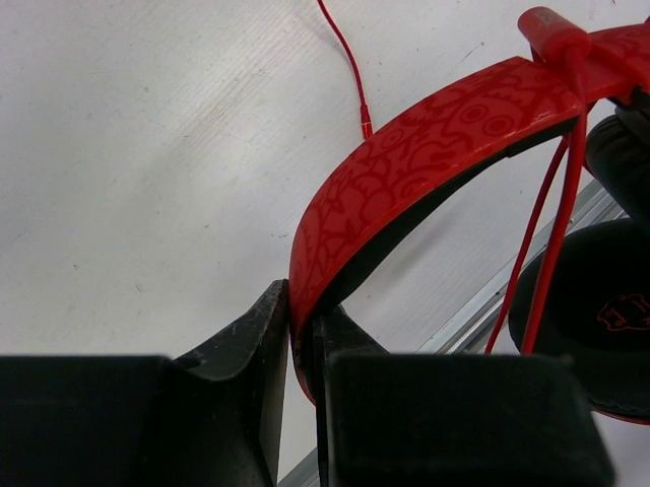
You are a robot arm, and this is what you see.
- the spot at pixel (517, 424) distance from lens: 0.031 metres.
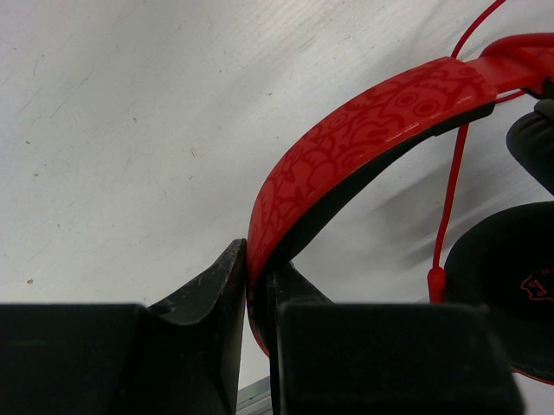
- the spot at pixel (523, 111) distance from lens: 0.212 metres.
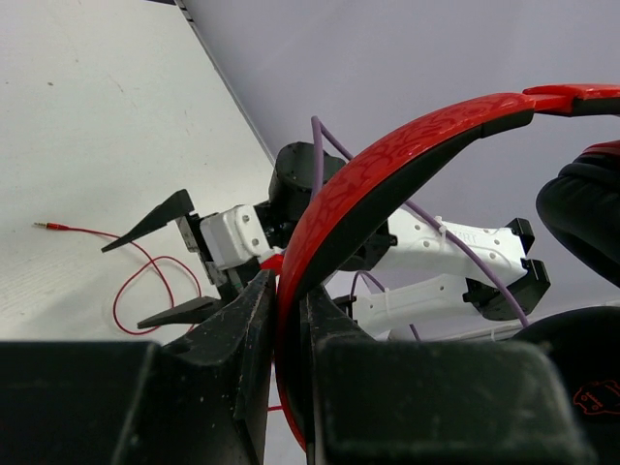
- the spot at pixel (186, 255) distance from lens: 0.618 metres.
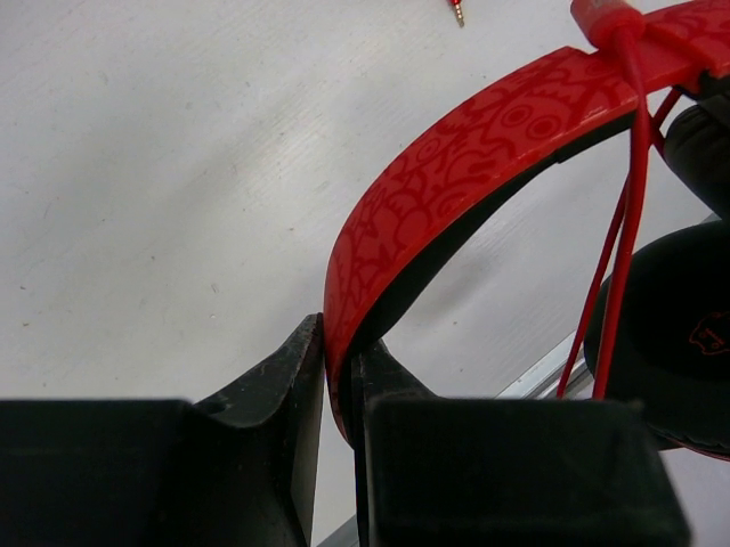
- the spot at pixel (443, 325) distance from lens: 0.334 metres.
